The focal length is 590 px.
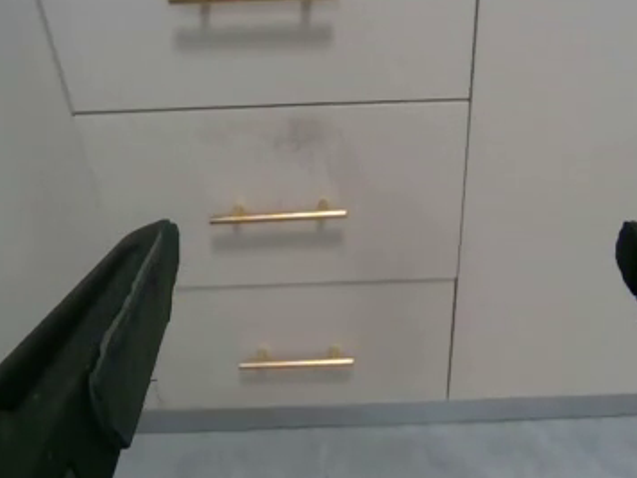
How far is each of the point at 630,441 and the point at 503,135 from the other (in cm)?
52.9

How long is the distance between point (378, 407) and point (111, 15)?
63.9 cm

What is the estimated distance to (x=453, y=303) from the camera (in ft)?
2.499

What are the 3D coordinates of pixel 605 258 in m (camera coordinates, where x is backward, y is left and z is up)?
(-0.715, -0.363, -0.025)

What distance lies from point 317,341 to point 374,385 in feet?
0.418

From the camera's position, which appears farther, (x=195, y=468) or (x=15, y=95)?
(x=195, y=468)

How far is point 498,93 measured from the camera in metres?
0.603

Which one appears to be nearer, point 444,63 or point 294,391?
point 444,63

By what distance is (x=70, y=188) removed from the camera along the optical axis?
66.6 centimetres

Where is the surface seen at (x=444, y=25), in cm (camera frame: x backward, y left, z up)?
(-56.5, -12.3, 20.6)

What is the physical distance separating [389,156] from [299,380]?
375 mm

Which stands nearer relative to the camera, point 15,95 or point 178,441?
point 15,95

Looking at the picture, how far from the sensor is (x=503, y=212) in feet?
2.235

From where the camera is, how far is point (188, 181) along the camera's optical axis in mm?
657

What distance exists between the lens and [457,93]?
1.980 feet

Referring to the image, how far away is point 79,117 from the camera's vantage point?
0.619 meters

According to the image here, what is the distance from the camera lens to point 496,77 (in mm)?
593

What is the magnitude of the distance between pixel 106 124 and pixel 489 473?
2.228ft

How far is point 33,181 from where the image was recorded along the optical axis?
664 mm

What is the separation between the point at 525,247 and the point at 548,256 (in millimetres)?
35

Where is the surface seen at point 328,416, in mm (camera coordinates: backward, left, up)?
(-890, -16, -271)
